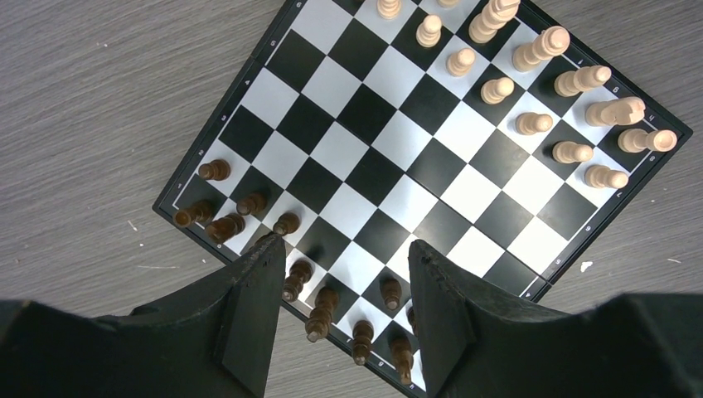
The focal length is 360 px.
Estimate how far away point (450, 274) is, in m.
0.10
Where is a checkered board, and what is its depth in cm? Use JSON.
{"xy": [365, 137], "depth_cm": 25.8}
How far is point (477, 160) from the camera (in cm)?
25.5
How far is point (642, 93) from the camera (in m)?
0.24
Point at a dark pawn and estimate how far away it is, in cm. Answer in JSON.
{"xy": [301, 269], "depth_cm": 26.5}
